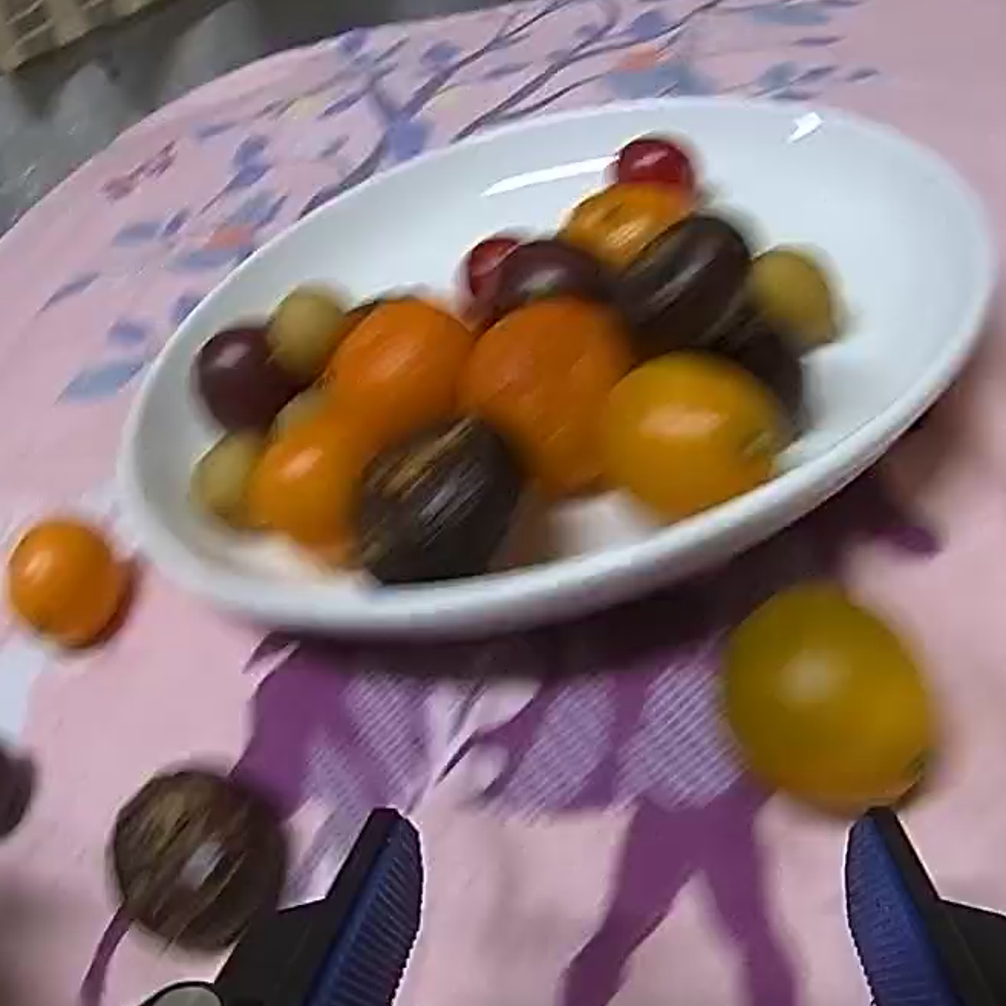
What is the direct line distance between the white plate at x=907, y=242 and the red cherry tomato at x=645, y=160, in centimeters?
approx 10.0 centimeters
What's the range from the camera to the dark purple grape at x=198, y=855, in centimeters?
That's 16.9 centimeters.
